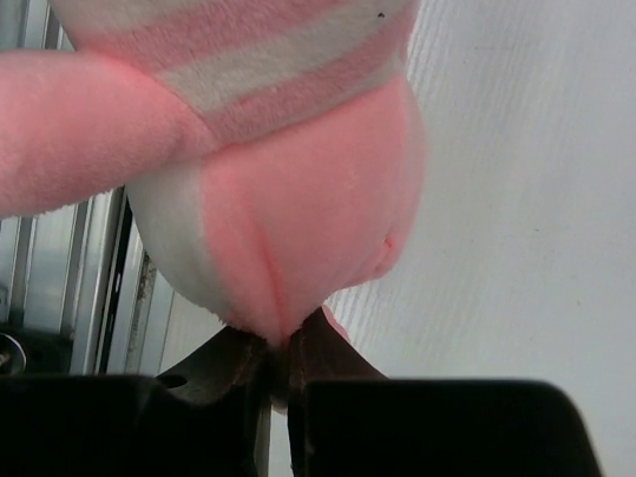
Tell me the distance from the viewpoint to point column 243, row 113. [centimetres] 8.5 centimetres
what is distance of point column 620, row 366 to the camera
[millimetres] 278 millimetres
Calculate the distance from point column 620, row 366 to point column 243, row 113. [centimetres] 28.8 centimetres
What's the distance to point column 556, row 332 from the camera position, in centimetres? 27.3 centimetres
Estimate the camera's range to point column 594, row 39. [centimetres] 24.6 centimetres
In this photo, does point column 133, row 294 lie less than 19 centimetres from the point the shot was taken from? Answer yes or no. no
